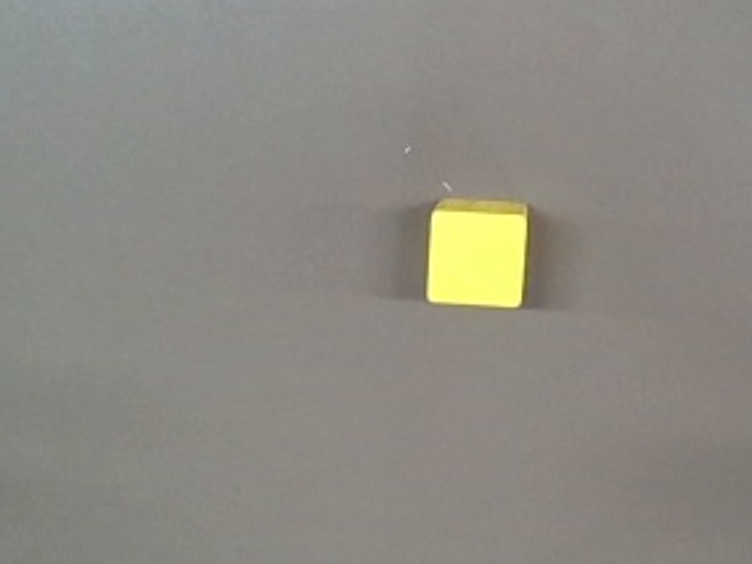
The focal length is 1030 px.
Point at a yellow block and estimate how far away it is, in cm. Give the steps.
Location: (475, 266)
Endpoints: (475, 305), (480, 202)
Size in the image = √((480 − 475)² + (305 − 202)²) = 103 px
True size ≈ 5.4 cm
Distance from the camera = focal length × true size / size in the image = 1030 × 5.4 / 103 = 54.0 cm
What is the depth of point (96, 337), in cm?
60.1
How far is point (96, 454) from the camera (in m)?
0.616
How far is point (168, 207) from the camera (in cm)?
58.4
